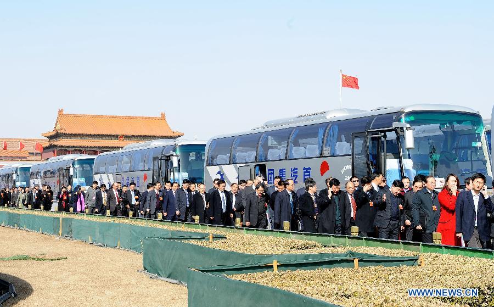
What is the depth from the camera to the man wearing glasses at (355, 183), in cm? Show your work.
Edge pixels: (352, 176), (358, 187)
Actual size parallel to the image plane ≈ 27.2 cm
Size in pixels = √((358 − 352)² + (187 − 176)²) = 13 px
Focal length ≈ 710 px
Depth = focal length × actual size / size in pixels = 710 × 27.2 / 13 = 1485.5 cm
